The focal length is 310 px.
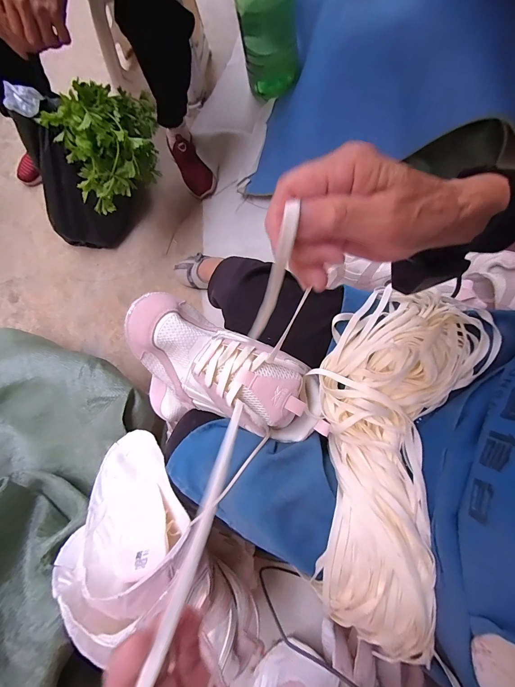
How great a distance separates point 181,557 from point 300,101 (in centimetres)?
126.5

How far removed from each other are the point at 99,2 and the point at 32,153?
0.453 meters

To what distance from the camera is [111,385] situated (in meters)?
0.582

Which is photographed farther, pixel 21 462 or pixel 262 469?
pixel 21 462

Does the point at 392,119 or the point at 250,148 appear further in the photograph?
the point at 392,119

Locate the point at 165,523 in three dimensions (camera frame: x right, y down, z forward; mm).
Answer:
(-129, 252, 437)

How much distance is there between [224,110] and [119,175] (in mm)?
612

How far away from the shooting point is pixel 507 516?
22.0 centimetres

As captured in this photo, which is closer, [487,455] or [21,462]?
[487,455]

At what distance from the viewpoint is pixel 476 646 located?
0.787 ft

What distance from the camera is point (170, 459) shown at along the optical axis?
1.198 feet

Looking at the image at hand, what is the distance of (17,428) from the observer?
61.3 cm

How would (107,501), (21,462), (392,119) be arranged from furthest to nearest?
(392,119)
(21,462)
(107,501)

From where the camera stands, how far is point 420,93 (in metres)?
1.008

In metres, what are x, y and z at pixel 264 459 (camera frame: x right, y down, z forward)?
(0.008, 0.126, 0.339)

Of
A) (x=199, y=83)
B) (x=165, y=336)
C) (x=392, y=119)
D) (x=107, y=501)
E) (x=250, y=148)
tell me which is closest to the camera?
(x=165, y=336)

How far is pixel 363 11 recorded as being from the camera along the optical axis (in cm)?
84.2

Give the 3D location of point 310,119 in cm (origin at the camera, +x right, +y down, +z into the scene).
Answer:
(18.4, -77.4, 107.7)

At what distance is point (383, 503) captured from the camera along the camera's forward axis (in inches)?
12.14

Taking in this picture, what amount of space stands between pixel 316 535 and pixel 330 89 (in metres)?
1.267

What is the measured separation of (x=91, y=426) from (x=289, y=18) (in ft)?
3.834

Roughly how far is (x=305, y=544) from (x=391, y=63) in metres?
1.268

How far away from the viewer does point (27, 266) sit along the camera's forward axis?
35.34 inches
